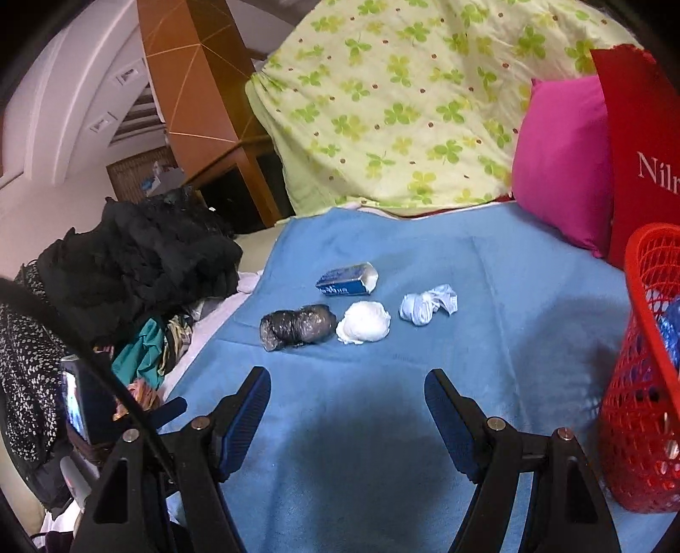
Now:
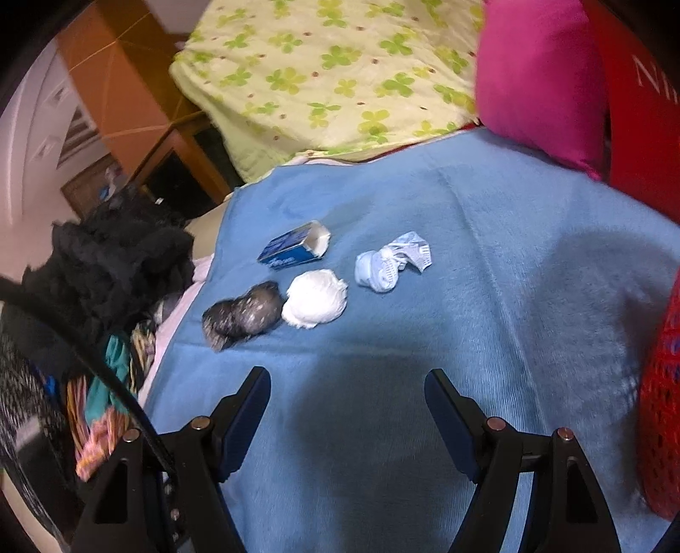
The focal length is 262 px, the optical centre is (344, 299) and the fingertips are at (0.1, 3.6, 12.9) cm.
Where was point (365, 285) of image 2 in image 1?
[406, 318]
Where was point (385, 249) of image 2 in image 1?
[425, 294]
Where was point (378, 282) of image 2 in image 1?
[417, 317]
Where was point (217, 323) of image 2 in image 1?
[276, 328]
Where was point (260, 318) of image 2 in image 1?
[317, 330]
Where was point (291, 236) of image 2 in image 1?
[348, 271]
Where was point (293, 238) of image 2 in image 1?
[349, 273]
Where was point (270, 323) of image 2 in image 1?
[322, 336]
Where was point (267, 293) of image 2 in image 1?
[324, 312]
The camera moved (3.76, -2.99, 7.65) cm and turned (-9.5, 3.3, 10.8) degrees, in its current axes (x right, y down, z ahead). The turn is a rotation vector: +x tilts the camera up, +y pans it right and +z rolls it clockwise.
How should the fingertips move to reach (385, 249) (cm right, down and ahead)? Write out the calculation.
Same point in image 1: (425, 294)
Lens distortion: too large to triangulate
Depth by eye ~ 24.3 cm
Right of the camera ~ 3.9 cm
Down from the camera ~ -4.8 cm
Offset = (right, down, depth) - fingertips = (3.9, -4.8, 24.3) - (0.1, 3.6, 12.9) = (3.8, -8.4, 11.4) cm
Would closing now pinch that exact spot? no
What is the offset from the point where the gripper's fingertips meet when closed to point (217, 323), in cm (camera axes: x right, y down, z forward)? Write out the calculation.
Same point in image 1: (276, 328)
Lens distortion: too large to triangulate
Depth by eye ~ 28.9 cm
Right of the camera ~ -15.3 cm
Down from the camera ~ 2.9 cm
Offset = (right, down, depth) - fingertips = (-15.3, 2.9, 28.9) - (0.1, 3.6, 12.9) = (-15.4, -0.7, 16.0) cm
Would closing now pinch that exact spot? no
